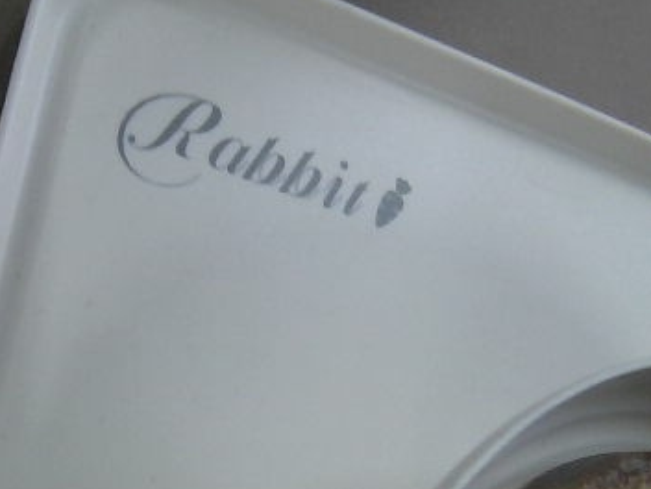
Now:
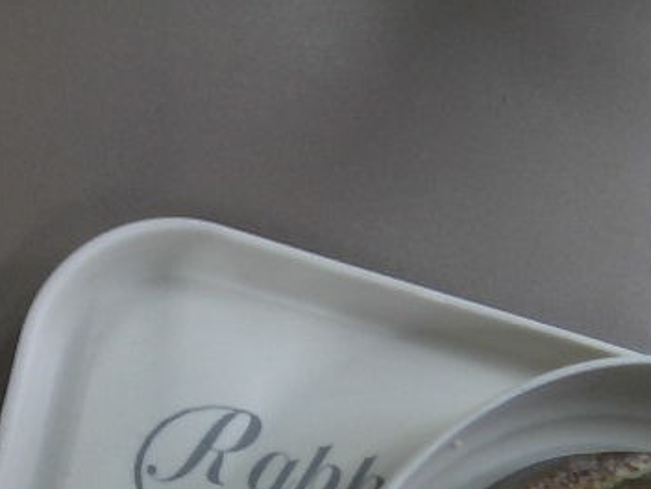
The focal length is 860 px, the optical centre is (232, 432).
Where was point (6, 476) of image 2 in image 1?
[14, 125]
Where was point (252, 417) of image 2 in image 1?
[214, 107]
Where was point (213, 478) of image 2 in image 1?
[181, 153]
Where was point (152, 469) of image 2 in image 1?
[132, 138]
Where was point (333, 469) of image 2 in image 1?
[280, 156]
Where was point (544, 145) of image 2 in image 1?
out of view
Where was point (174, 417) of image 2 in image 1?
[152, 99]
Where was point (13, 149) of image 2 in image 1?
out of view
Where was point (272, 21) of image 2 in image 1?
out of view
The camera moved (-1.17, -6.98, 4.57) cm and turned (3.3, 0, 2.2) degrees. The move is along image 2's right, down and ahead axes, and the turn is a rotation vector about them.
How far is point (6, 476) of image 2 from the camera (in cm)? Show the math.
Same point in image 1: (14, 125)
Lens distortion: small
With the camera's turn undone = (14, 125) rotated by (-3.3, 0, -2.2) degrees = (8, 188)
Disparity in y = 188 - 476 = -288 px
Pixels from centre = 188 - 432 = -244 px
Depth = (focal length * move down - pixels from centre * move ahead) / disparity = (860 * (-6.98) - (-244) * 4.57) / (-288) = (-6002.8 - (-1115.08)) / (-288) = -4887.72 / (-288) = 17.0 cm
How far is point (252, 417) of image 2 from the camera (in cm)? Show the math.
Same point in image 1: (214, 107)
Lens distortion: small
With the camera's turn undone = (214, 107) rotated by (-3.3, 0, -2.2) degrees = (203, 163)
Disparity in y = 163 - 417 = -254 px
Pixels from centre = 163 - 432 = -269 px
Depth = (focal length * move down - pixels from centre * move ahead) / disparity = (860 * (-6.98) - (-269) * 4.57) / (-254) = (-6002.8 - (-1229.33)) / (-254) = -4773.47 / (-254) = 18.8 cm
